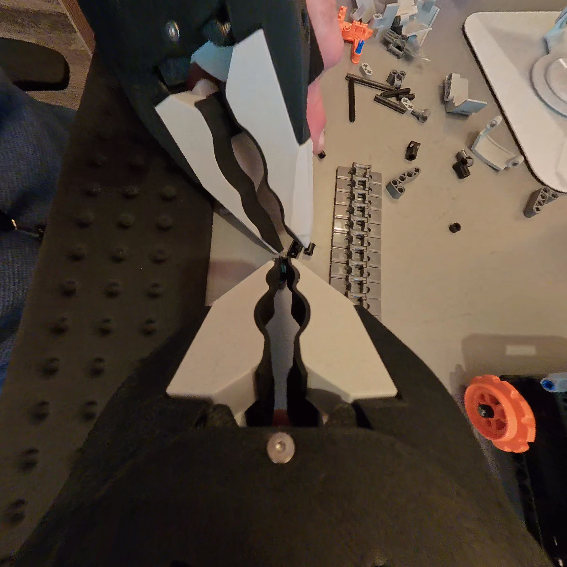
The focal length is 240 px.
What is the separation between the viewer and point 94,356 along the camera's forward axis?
0.427 ft

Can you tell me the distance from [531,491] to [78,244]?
29.5 cm

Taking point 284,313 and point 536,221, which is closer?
point 284,313

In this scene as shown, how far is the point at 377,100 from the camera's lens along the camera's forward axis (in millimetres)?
220

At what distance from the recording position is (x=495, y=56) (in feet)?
0.815

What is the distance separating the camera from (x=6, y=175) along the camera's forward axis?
15.8 cm

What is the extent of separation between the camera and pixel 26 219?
6.50 inches

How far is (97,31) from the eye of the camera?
0.100m

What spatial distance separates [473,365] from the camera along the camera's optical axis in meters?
0.170

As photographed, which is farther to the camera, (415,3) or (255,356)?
(415,3)

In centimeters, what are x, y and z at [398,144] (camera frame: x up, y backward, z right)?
(12.4, -21.3, 10.3)

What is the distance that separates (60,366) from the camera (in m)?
0.127

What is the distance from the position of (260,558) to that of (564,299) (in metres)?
0.276

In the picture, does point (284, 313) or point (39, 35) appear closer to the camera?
point (284, 313)

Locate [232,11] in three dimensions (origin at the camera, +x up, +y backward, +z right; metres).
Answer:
(0.097, -0.085, -0.018)

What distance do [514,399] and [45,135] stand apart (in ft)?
1.183

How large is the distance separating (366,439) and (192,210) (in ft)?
0.517

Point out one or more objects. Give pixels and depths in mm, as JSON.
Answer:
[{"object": "table", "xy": [429, 276], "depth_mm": 184}, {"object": "orange wheel", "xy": [499, 412], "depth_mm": 138}, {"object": "grey tread strip", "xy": [356, 236], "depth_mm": 184}]
